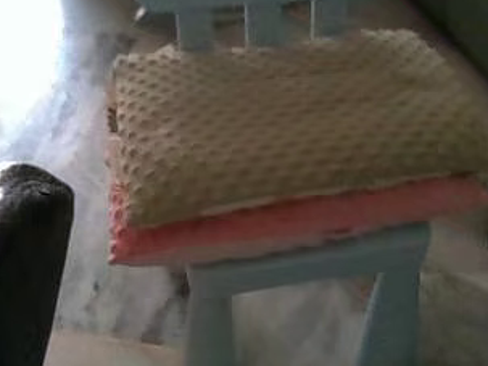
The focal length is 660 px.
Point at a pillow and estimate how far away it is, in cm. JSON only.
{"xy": [226, 129], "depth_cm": 73.3}
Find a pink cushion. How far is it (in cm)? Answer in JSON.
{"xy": [313, 221], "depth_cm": 71.4}
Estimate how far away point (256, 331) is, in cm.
103.0
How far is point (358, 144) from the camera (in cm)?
72.1
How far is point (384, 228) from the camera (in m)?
0.77
